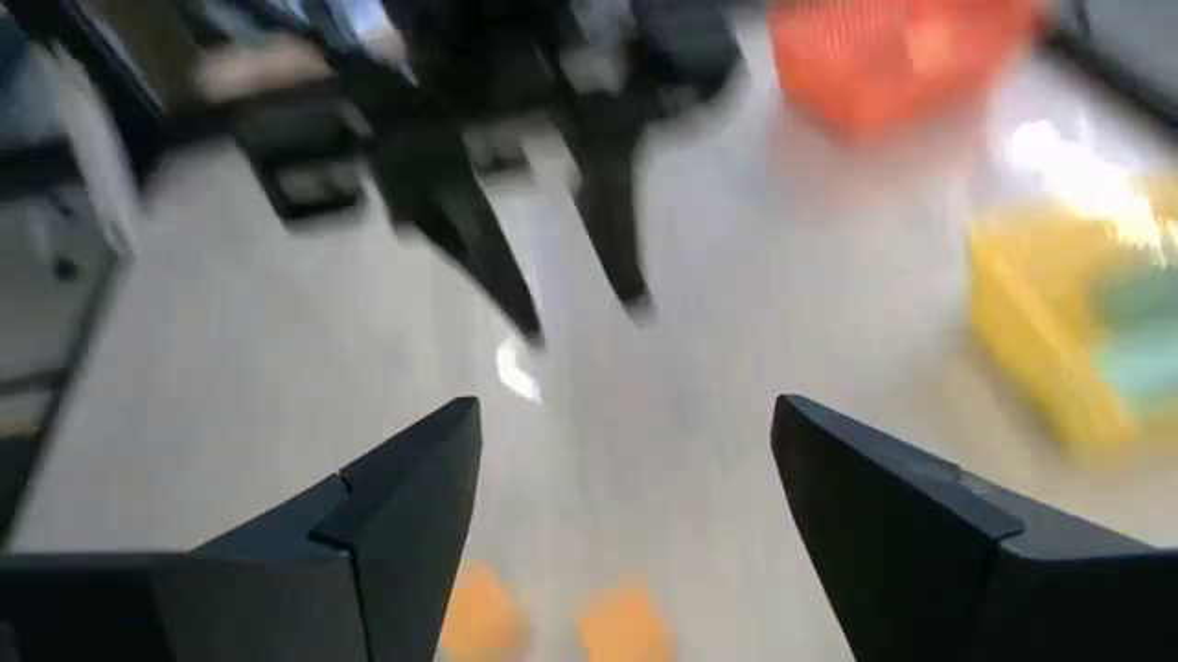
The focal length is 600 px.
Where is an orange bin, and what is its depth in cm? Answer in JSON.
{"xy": [897, 74], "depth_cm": 37.7}
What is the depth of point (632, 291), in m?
0.215
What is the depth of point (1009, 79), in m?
0.428
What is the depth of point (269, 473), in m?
0.318
